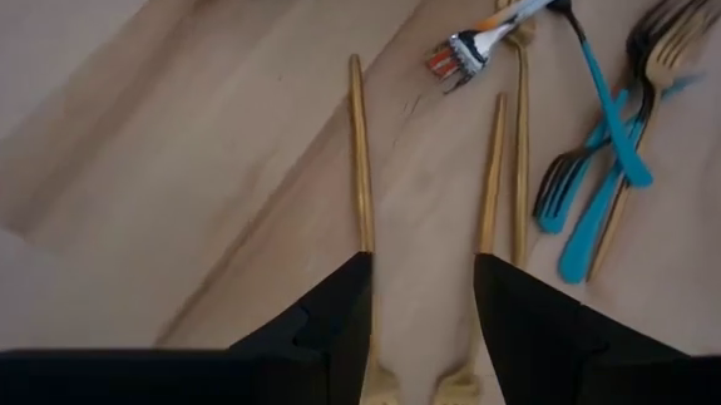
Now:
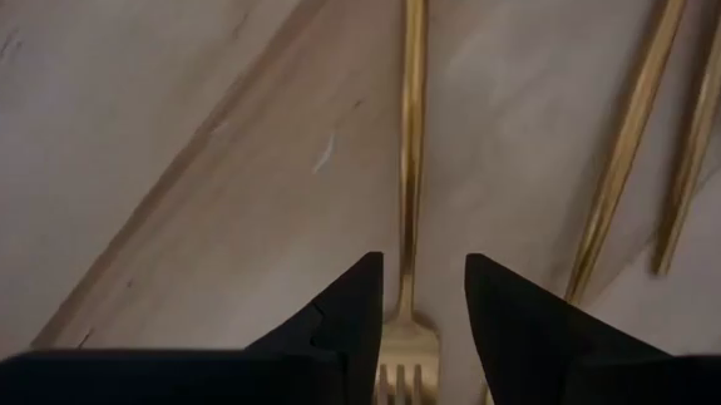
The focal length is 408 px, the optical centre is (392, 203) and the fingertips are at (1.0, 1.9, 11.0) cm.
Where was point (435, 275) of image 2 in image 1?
[391, 338]
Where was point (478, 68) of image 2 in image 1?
[399, 203]
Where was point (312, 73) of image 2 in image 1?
[299, 212]
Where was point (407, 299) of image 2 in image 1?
[375, 357]
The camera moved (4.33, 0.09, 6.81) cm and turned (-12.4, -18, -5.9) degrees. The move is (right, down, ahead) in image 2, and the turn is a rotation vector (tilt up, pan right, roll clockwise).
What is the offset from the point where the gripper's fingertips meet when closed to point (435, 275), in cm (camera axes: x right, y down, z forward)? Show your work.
Same point in image 1: (391, 338)
Lens distortion: small
Corrected for the turn = (391, 338) rotated by (12.4, 18, 5.9) degrees = (511, 254)
Shift in x = 511 − 435 = 76 px
Pixels from centre = 511 − 392 = 119 px
Depth = (focal length × move right − pixels from centre × move ahead) ÷ shift = (408 × 4.33 − 119 × 6.81) ÷ 76 = (1766.64 − 810.39) ÷ 76 = 956.25 ÷ 76 = 12.6 cm
Right of the camera = (x − centre x) × depth ÷ focal length = (435 − 392) × 12.6 ÷ 408 = 1.3 cm
Down from the camera = (y − centre y) × depth ÷ focal length = (275 − 203) × 12.6 ÷ 408 = 2.2 cm
Offset = (right, down, depth) − fingertips = (1.3, 2.2, 12.6) − (1.0, 1.9, 11.0) = (0.3, 0.3, 1.6) cm
Between the fingers? maybe
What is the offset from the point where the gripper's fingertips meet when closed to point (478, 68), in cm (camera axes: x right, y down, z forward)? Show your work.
Same point in image 1: (399, 203)
Lens distortion: small
Corrected for the turn = (399, 203) rotated by (12.4, 18, 5.9) degrees = (539, 118)
Shift in x = 539 − 478 = 61 px
Pixels from centre = 539 − 392 = 147 px
Depth = (focal length × move right − pixels from centre × move ahead) ÷ shift = (408 × 4.33 − 147 × 6.81) ÷ 61 = (1766.64 − 1001.07) ÷ 61 = 765.57 ÷ 61 = 12.6 cm
Right of the camera = (x − centre x) × depth ÷ focal length = (478 − 392) × 12.6 ÷ 408 = 2.7 cm
Down from the camera = (y − centre y) × depth ÷ focal length = (68 − 203) × 12.6 ÷ 408 = -4.2 cm
Offset = (right, down, depth) − fingertips = (2.7, -4.2, 12.6) − (1.0, 1.9, 11.0) = (1.7, -6.1, 1.6) cm
Between the fingers? no
